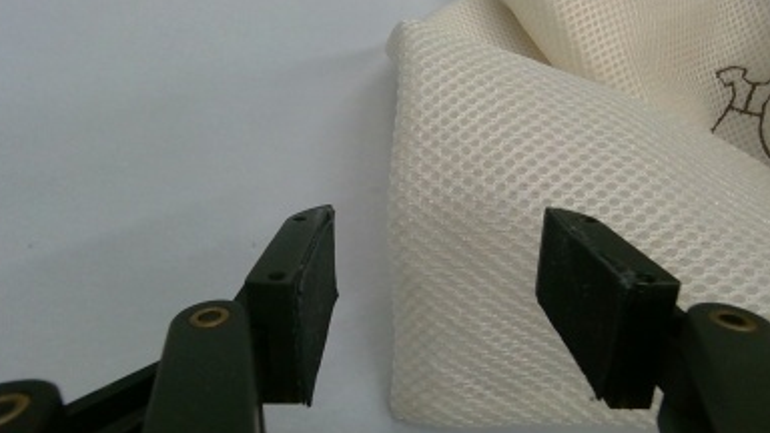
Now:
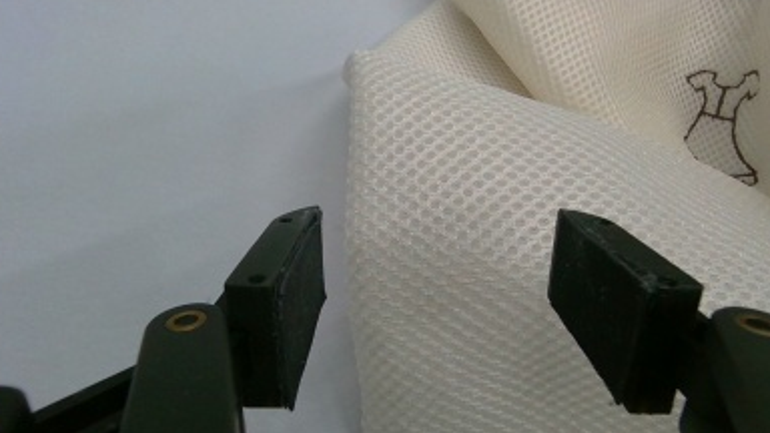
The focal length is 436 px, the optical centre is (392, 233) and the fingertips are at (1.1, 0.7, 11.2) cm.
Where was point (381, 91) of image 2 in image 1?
[427, 61]
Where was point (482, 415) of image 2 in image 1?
[508, 363]
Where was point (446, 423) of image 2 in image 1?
[473, 366]
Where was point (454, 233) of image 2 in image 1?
[486, 207]
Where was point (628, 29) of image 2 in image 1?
[661, 21]
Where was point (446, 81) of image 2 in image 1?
[491, 54]
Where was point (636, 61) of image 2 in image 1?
[667, 53]
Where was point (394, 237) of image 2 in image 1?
[436, 203]
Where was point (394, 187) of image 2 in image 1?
[438, 156]
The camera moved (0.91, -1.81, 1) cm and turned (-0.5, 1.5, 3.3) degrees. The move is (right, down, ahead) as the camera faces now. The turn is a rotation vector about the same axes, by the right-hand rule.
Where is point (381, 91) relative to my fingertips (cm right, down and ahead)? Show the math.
In image 1: (427, 61)
Lens distortion: small
Corrected for the turn = (427, 61) rotated by (0.5, -1.5, -3.3) degrees = (406, 55)
Shift in y = 55 − 91 = -36 px
Pixels from centre = 55 − 233 = -178 px
Depth = (focal length × move down − pixels from centre × move ahead) / shift = (436 × (-1.81) − (-178) × 1) / (-36) = (-789.16 − (-178)) / (-36) = -611.16 / (-36) = 17.0 cm
Right of the camera = (x − centre x) × depth / focal length = (381 − 392) × 17.0 / 436 = -0.4 cm
Down from the camera = (y − centre y) × depth / focal length = (91 − 233) × 17.0 / 436 = -5.5 cm
From the fingertips = (right, down, depth) − fingertips = (-0.4, -5.5, 17.0) − (1.1, 0.7, 11.2) = (-1.5, -6.2, 5.8) cm
Would the fingertips close on that exact spot? no
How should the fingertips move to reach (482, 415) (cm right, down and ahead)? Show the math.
In image 1: (508, 363)
Lens distortion: small
Corrected for the turn = (508, 363) rotated by (0.5, -1.5, -3.3) degrees = (503, 352)
Shift in y = 352 − 415 = -63 px
Pixels from centre = 352 − 233 = 119 px
Depth = (focal length × move down − pixels from centre × move ahead) / shift = (436 × (-1.81) − 119 × 1) / (-63) = (-789.16 − 119) / (-63) = -908.16 / (-63) = 14.4 cm
Right of the camera = (x − centre x) × depth / focal length = (482 − 392) × 14.4 / 436 = 3.0 cm
Down from the camera = (y − centre y) × depth / focal length = (415 − 233) × 14.4 / 436 = 6.0 cm
From the fingertips = (right, down, depth) − fingertips = (3.0, 6.0, 14.4) − (1.1, 0.7, 11.2) = (1.9, 5.3, 3.2) cm
Would the fingertips close on that exact spot? no
